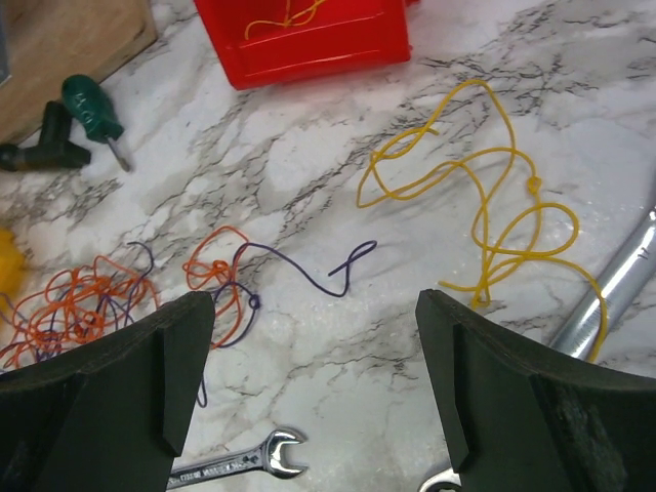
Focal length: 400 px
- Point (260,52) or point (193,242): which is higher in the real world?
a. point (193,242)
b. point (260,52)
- b
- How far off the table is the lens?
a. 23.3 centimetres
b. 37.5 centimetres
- a
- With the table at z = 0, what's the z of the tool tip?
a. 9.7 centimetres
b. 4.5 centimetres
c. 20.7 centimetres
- a
